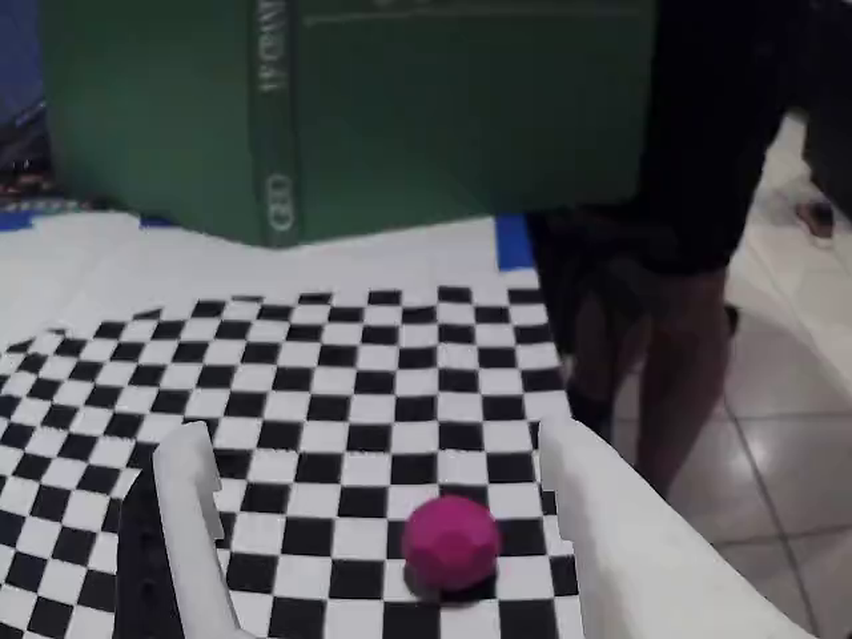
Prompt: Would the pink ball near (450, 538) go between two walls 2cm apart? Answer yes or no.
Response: no

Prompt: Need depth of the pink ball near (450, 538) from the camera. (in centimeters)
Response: 22.7cm from the camera.

